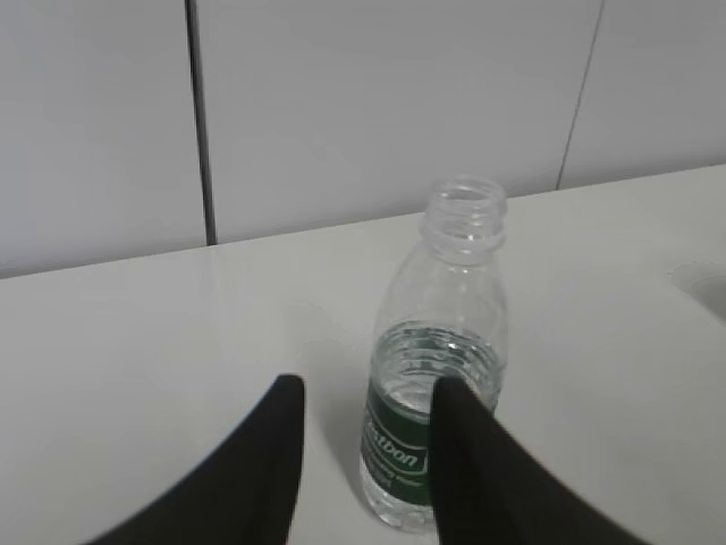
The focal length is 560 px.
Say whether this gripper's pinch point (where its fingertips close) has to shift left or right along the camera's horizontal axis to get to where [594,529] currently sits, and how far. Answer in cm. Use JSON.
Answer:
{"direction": "right", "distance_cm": 2.6}

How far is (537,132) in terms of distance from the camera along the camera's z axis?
0.58 meters

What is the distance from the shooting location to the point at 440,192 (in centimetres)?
20.9

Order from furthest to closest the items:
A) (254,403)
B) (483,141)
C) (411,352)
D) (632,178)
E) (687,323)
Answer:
(632,178) → (483,141) → (687,323) → (254,403) → (411,352)

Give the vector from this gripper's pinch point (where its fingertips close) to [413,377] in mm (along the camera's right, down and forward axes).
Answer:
(19, 20, 111)

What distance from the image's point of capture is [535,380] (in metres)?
0.36

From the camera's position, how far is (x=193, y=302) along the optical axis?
42.0cm

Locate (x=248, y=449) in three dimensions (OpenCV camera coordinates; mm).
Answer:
(-17, 30, 86)

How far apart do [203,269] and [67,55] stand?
0.591ft

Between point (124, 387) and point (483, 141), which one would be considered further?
point (483, 141)

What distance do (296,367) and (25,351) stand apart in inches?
6.92

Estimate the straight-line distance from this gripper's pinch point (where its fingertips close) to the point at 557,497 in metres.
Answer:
0.05

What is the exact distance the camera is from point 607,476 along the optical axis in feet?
0.99

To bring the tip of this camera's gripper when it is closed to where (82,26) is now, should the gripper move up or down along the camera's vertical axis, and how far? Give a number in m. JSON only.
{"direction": "up", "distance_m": 0.180}

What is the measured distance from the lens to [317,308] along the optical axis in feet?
1.38

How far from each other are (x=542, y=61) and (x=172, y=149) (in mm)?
352

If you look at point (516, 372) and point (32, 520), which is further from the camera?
point (516, 372)

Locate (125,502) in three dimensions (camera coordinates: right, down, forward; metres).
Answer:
(-0.116, 0.121, 0.275)

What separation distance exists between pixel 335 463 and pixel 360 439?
0.02 m

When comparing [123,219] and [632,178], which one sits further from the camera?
[632,178]

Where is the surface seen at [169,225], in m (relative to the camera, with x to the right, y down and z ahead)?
(-0.162, -0.024, 0.469)

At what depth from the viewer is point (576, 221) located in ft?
1.86

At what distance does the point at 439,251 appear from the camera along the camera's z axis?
21.2 cm

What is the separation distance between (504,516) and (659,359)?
36.9cm

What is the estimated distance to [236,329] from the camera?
39.4 cm

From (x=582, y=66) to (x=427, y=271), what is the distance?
0.44m

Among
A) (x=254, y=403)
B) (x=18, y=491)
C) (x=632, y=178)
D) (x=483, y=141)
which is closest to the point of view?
(x=18, y=491)
